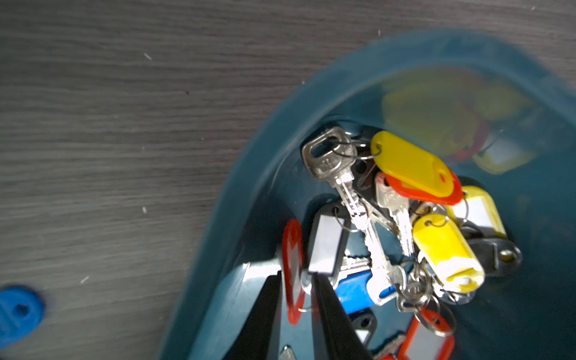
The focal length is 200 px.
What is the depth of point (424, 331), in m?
0.128
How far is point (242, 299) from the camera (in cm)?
11.3
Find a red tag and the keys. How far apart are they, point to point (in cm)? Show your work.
Red tag: at (292, 249), depth ~ 9.9 cm
Keys: at (373, 218), depth ~ 10.8 cm
Difference in the image plane ~ 4.5 cm
Depth difference = 10.8 - 9.9 = 0.9 cm
Distance = sqrt(difference in the image plane**2 + depth difference**2) = sqrt(4.5**2 + 0.9**2) = 4.6 cm
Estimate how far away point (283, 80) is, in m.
0.093
